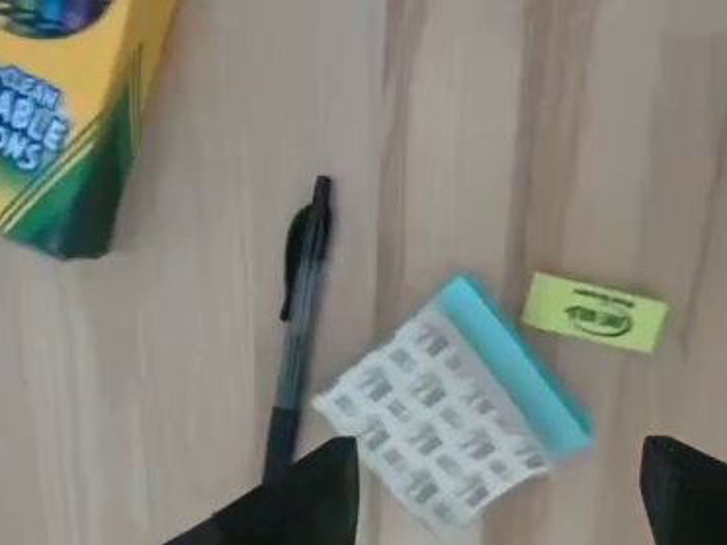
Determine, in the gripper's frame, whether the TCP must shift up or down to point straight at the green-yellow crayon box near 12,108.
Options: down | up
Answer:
up
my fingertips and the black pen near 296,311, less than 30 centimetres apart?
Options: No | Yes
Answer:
Yes
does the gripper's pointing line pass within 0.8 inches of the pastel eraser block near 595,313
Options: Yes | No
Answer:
No
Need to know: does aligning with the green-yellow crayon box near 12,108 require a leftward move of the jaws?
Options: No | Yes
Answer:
Yes
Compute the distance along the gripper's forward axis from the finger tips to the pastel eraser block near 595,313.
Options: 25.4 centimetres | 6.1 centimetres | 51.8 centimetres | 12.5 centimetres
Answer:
12.5 centimetres
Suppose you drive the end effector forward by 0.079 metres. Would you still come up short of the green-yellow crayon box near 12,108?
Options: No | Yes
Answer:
Yes
